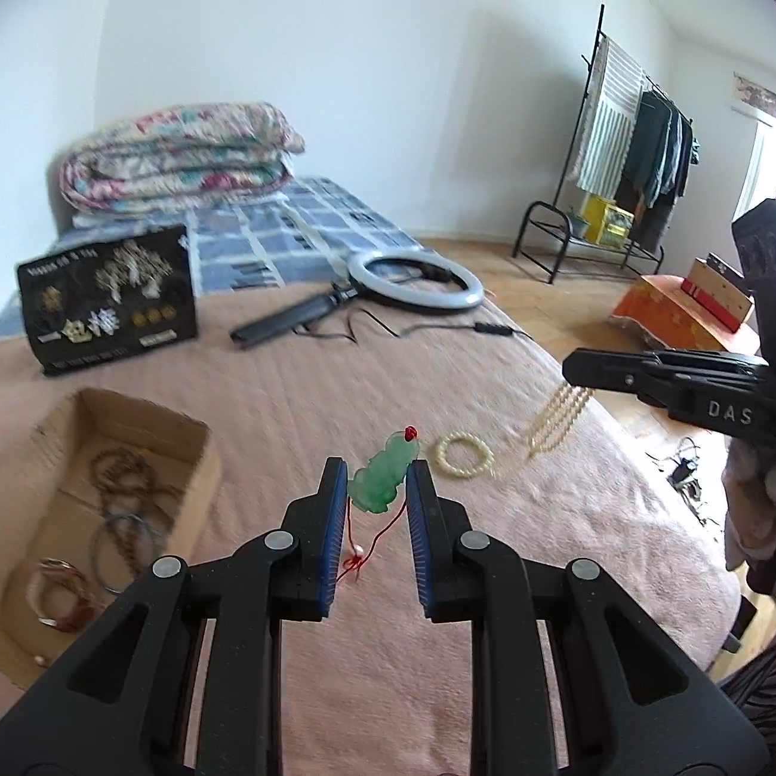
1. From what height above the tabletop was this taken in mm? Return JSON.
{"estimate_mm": 282}
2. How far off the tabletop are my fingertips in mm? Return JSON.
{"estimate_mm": 173}
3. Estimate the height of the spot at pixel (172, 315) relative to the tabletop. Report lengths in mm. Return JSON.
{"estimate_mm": 48}
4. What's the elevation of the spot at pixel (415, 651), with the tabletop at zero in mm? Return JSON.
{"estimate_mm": 0}
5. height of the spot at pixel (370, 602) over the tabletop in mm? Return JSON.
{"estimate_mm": 0}
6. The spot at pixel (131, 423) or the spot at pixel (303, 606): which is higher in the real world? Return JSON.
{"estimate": "spot at pixel (303, 606)"}
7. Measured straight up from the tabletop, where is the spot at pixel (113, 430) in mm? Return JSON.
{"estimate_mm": 15}
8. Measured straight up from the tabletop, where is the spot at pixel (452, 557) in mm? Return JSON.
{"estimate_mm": 206}
